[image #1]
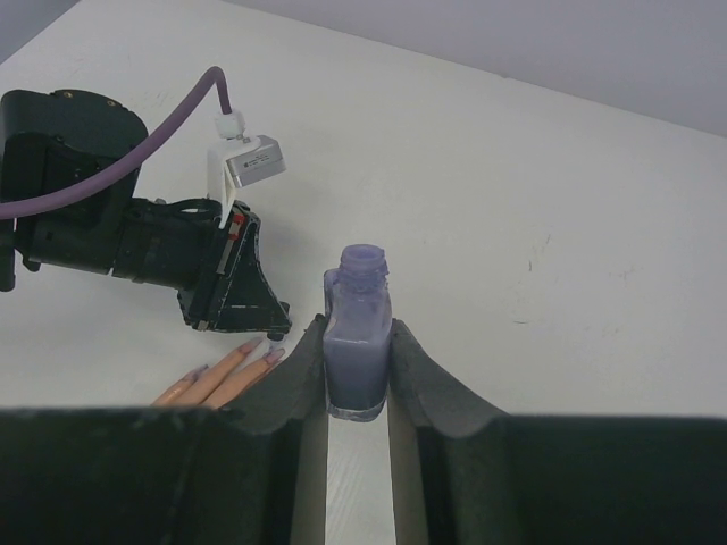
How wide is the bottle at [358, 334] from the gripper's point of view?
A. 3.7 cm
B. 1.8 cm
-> B
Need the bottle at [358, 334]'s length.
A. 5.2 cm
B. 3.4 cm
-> A
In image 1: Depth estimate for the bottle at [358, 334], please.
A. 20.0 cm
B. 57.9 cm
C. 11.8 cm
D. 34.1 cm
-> C
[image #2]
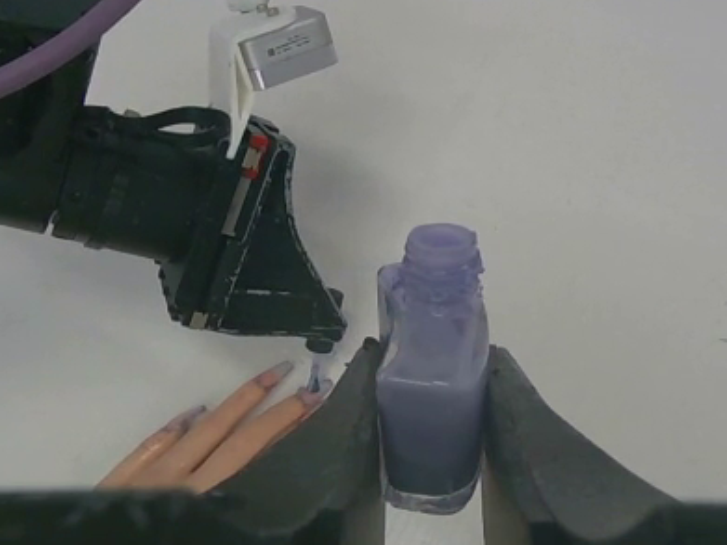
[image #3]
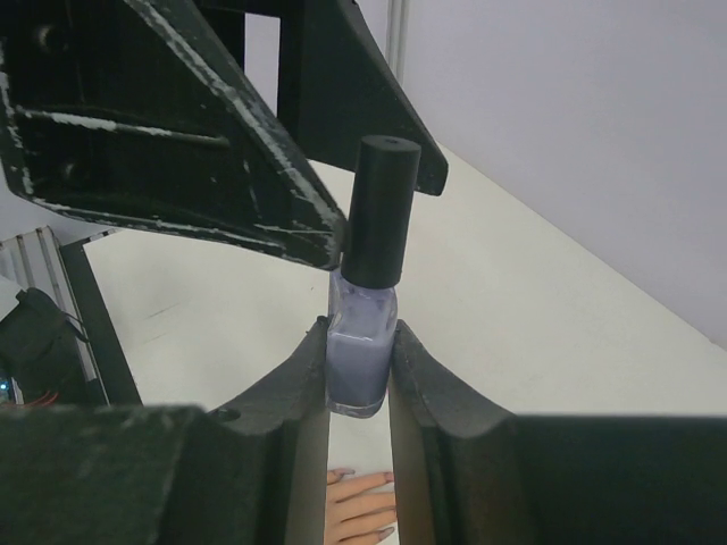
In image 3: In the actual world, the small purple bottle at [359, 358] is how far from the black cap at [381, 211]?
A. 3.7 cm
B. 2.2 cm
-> A
